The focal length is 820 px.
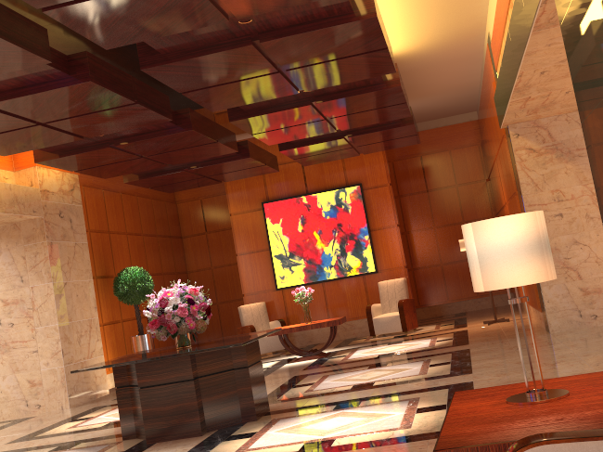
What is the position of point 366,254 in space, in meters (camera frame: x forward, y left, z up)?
(15.63, -1.24, -0.54)

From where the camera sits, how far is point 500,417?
121 inches

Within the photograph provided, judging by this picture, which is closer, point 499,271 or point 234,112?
point 499,271

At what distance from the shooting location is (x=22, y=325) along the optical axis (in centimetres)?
1187

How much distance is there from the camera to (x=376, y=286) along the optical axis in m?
15.6

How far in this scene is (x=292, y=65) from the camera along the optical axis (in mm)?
8048

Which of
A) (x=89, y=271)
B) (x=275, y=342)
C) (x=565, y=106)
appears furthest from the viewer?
(x=275, y=342)

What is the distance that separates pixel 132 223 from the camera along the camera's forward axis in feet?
52.3

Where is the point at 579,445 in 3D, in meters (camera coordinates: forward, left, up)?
(2.29, -0.77, -0.60)

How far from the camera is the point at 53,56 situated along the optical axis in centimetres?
720

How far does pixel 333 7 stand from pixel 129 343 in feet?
31.3

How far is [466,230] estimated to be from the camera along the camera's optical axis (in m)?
3.34

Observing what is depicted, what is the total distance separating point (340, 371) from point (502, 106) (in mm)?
3834

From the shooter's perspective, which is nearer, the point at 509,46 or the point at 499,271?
the point at 499,271

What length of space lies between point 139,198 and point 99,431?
831cm

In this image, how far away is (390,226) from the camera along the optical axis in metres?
15.7

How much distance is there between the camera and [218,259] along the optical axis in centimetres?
1852

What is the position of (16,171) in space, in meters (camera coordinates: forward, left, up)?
(11.98, 4.15, 0.80)

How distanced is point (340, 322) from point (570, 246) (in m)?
3.82

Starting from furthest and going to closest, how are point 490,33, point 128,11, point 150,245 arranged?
1. point 150,245
2. point 490,33
3. point 128,11

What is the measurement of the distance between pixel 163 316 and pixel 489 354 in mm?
3920

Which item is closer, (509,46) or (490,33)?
(509,46)

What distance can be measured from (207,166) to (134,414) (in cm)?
610
